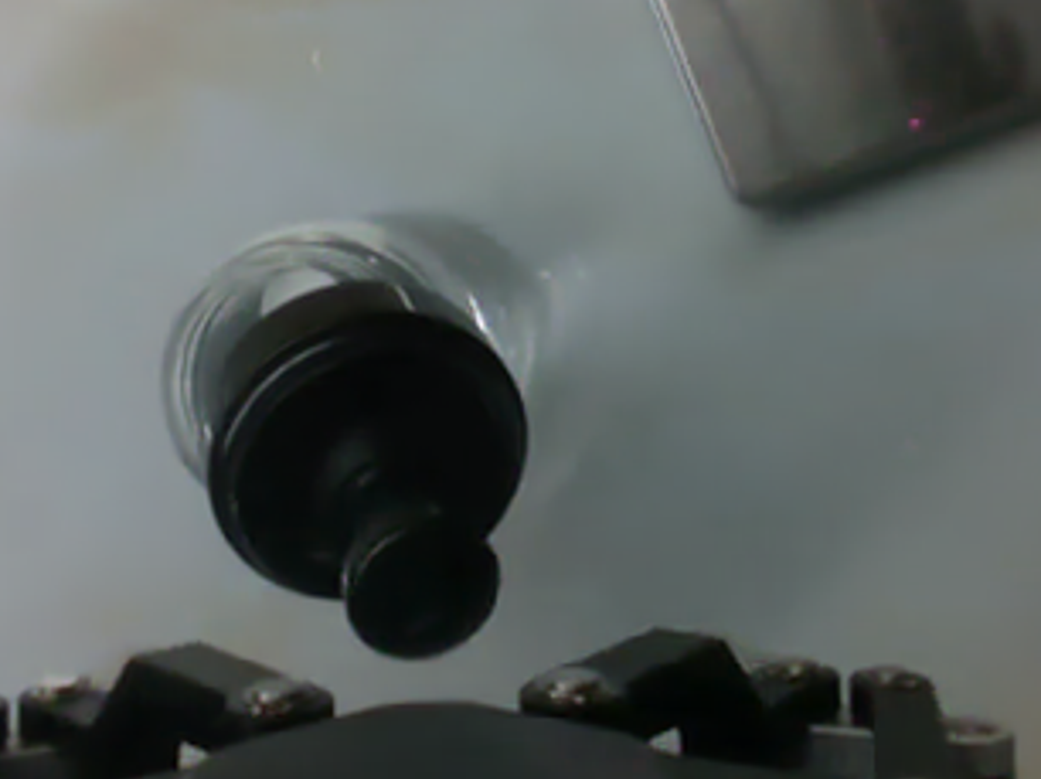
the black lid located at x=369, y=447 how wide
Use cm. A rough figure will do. 6 cm
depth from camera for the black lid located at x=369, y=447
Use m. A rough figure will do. 0.29 m
